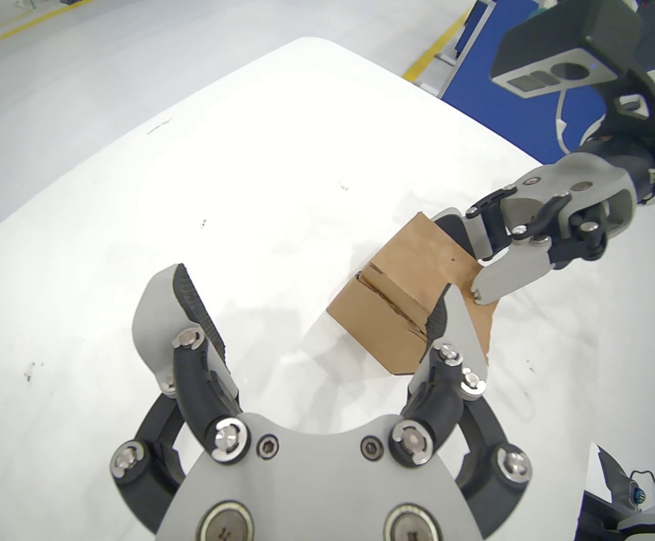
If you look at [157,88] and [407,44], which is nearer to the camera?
[157,88]

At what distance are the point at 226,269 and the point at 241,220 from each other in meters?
0.055

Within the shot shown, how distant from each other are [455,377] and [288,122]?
0.345 meters

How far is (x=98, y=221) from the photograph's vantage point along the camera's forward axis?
8.35 inches

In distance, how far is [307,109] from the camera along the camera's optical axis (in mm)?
333

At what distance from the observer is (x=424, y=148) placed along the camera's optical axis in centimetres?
34.8

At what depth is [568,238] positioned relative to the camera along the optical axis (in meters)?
0.136

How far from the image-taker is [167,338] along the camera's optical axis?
75 millimetres

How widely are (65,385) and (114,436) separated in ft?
0.171

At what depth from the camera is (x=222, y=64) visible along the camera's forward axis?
55.75 inches

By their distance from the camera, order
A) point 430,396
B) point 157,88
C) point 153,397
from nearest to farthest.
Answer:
point 430,396
point 153,397
point 157,88

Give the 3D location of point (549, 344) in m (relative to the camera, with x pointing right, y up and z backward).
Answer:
(0.255, -0.074, -0.256)

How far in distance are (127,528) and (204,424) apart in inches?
6.82

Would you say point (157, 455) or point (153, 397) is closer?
point (157, 455)

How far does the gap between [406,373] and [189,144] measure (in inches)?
12.64

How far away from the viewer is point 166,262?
0.210 m

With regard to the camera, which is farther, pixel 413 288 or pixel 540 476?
pixel 540 476

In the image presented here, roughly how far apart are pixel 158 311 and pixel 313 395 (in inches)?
5.87

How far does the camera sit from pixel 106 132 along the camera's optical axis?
105.3cm

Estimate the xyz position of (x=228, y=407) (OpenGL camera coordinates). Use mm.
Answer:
(-25, -36, -67)

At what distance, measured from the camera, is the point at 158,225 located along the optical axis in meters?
0.222

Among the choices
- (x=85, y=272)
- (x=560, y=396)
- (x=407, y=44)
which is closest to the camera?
(x=85, y=272)

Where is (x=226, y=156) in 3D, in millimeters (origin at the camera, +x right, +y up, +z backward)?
(-104, 136, -272)
